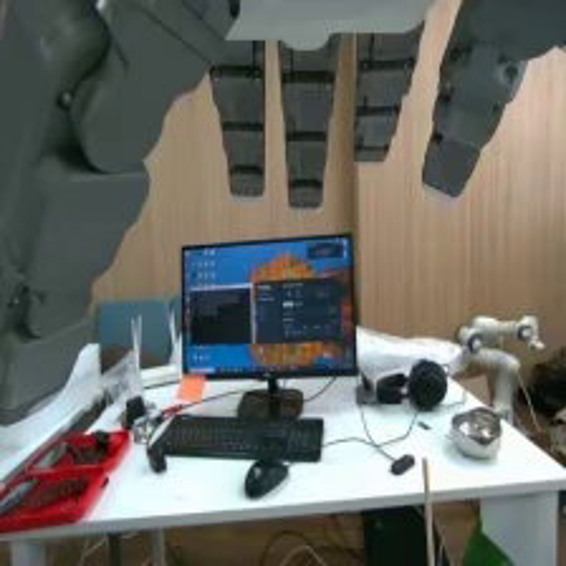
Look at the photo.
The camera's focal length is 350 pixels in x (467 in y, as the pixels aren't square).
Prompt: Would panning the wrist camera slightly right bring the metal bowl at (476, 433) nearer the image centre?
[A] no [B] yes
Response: B

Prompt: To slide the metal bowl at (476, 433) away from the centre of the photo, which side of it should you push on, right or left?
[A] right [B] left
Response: B

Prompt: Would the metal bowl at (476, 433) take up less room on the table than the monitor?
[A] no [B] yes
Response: B

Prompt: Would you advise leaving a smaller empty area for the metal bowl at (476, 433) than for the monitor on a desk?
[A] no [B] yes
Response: B

